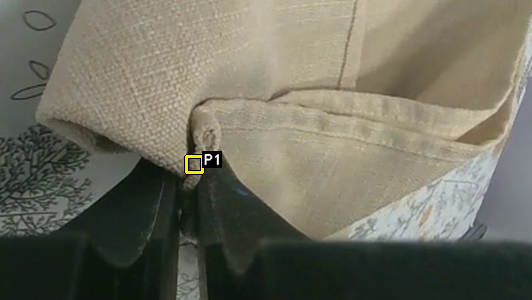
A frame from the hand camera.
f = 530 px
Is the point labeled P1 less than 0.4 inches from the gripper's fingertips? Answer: No
